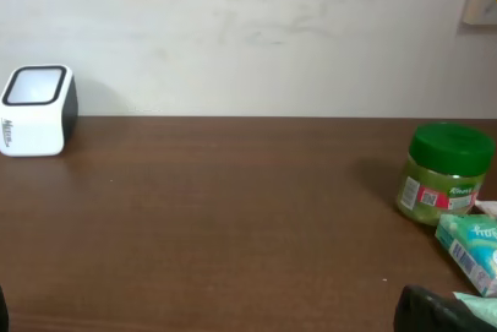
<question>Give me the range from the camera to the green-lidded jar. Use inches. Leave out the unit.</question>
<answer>13.7</answer>
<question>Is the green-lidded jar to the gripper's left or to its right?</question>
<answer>right</answer>
